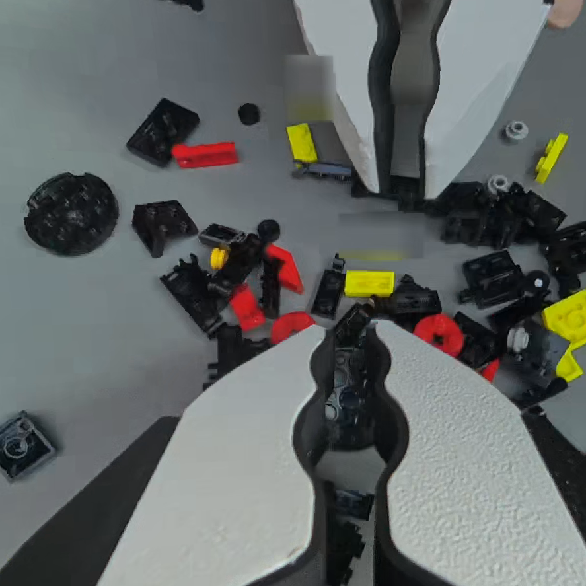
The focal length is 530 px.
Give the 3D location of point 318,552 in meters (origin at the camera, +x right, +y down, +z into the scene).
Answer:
(0.004, 0.034, 0.066)

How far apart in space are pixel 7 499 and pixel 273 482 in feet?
0.424

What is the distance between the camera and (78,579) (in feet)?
0.217

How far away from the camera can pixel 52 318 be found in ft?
0.635

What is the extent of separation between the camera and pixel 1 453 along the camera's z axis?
172 millimetres

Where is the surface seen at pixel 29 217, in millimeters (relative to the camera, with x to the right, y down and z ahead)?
(-90, -24, 205)

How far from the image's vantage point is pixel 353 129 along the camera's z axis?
6.34 inches

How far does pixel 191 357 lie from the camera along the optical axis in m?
0.181

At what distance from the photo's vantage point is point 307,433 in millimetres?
93

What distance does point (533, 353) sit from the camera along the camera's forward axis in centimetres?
15.7

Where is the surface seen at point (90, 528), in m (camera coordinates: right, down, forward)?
(-0.027, 0.033, 0.074)

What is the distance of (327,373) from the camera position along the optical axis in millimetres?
114

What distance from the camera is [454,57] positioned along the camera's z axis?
0.143 metres

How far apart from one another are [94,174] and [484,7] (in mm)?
141
